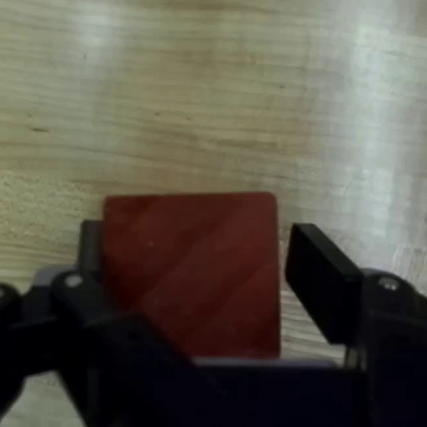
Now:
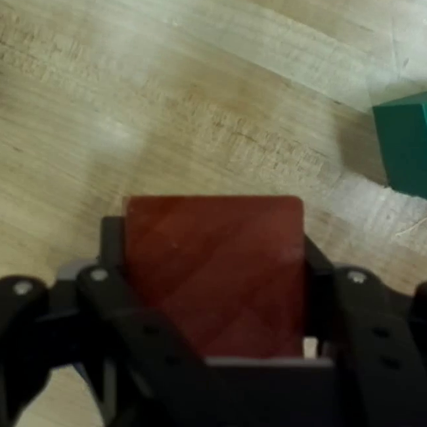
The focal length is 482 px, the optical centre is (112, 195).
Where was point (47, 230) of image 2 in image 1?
out of view
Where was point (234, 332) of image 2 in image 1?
moved
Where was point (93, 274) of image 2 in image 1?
on the gripper
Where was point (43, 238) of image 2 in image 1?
out of view
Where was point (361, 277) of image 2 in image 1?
on the gripper
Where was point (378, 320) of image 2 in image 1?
on the gripper
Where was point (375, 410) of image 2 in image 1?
on the gripper
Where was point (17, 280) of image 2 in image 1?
on the gripper
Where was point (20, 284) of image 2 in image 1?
on the gripper
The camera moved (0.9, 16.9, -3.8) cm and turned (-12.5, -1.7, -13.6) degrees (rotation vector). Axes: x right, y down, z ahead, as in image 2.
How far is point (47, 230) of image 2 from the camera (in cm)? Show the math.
Match in image 1: out of view, so can't triangulate
Depth ≈ 27.1 cm
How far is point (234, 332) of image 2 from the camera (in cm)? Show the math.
Match in image 1: it moved, so can't triangulate
Depth ≈ 12.6 cm
